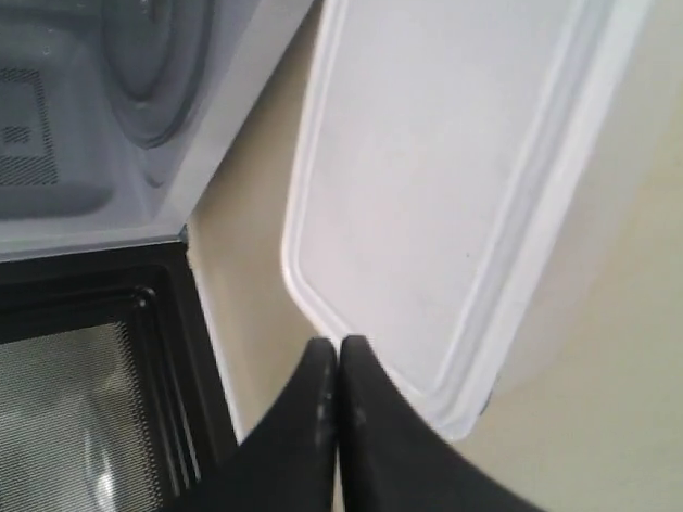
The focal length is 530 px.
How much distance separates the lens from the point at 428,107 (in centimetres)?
18.7

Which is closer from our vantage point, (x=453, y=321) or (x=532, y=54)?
(x=532, y=54)

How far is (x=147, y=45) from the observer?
1.419 feet

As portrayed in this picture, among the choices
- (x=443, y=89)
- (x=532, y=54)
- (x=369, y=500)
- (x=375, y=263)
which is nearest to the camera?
(x=369, y=500)

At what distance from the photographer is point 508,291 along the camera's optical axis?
0.544 ft

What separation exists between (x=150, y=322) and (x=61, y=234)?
0.345 feet

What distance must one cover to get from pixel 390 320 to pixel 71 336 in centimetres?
33.6

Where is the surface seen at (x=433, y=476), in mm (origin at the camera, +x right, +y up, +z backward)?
(11, -27, -68)

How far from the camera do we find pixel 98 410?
0.428 meters

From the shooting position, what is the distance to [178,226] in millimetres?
503

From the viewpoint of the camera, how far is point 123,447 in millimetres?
423

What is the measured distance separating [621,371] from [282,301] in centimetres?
24.8

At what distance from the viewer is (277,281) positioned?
0.405 m

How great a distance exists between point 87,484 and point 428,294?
0.335 meters

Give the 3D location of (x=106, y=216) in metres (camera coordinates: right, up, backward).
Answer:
(-0.206, 0.035, -0.471)

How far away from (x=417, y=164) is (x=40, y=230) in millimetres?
362

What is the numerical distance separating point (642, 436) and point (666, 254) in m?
0.068

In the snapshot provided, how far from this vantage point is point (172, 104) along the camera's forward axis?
40.4 centimetres

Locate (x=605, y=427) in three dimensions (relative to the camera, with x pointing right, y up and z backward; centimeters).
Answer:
(10.1, -6.6, -21.0)

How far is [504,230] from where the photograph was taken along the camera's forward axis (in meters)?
0.166

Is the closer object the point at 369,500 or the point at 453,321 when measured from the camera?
the point at 369,500

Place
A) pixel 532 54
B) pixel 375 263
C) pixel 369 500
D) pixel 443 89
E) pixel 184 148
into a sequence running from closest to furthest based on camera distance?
pixel 369 500 < pixel 532 54 < pixel 443 89 < pixel 375 263 < pixel 184 148

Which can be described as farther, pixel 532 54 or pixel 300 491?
pixel 532 54
